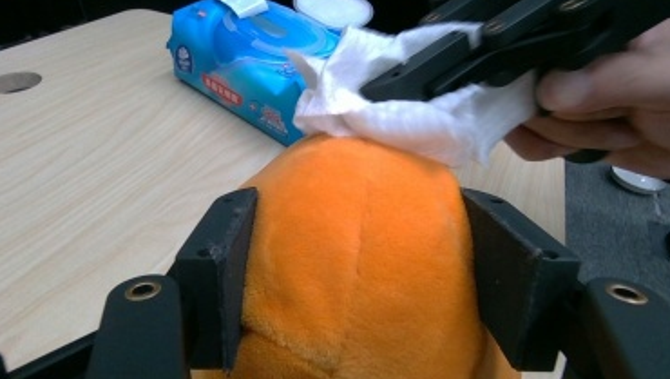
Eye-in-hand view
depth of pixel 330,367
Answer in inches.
2.9 inches
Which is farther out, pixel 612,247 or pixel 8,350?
pixel 612,247
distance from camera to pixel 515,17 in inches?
5.0 inches
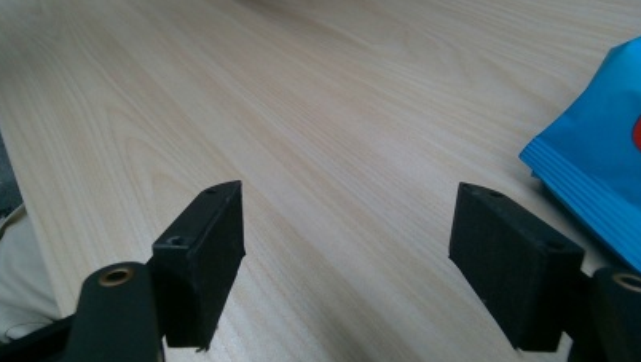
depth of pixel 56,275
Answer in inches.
6.6 inches
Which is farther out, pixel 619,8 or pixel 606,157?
pixel 619,8
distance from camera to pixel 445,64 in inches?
8.2 inches
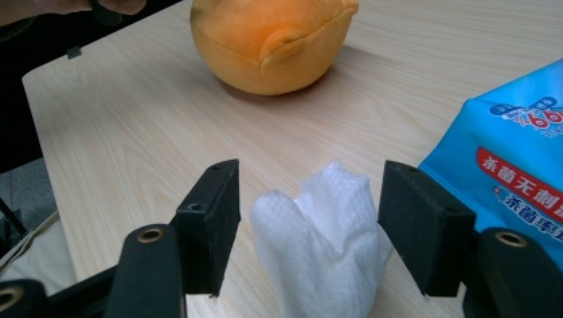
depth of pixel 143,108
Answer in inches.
12.7 inches
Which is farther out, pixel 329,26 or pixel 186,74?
pixel 186,74
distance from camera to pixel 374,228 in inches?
5.0 inches
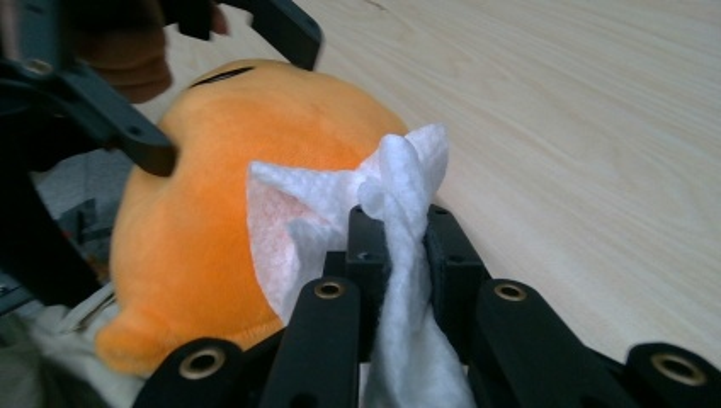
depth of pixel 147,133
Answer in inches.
4.8 inches
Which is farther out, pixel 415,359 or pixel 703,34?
pixel 703,34
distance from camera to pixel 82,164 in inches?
58.8 inches
